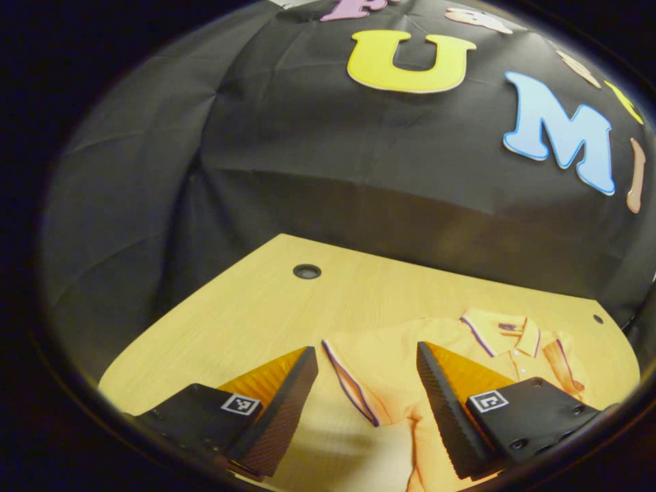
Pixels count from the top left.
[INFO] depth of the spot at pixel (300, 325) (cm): 30.1
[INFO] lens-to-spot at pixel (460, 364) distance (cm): 9.1
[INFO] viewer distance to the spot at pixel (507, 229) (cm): 40.0
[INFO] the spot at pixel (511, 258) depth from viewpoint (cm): 41.7
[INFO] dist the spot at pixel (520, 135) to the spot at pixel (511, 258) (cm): 37.4
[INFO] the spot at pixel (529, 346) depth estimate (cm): 21.0
